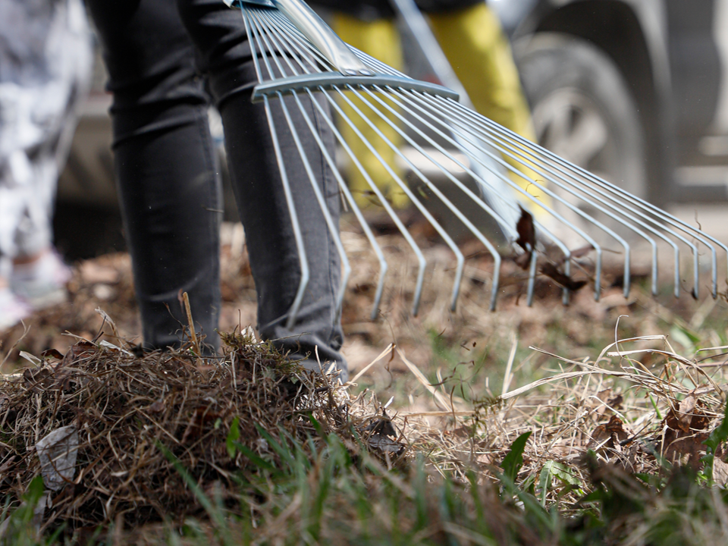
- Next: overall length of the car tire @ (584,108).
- 1.9ft
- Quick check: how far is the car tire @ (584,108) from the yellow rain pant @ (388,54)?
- 2.2ft
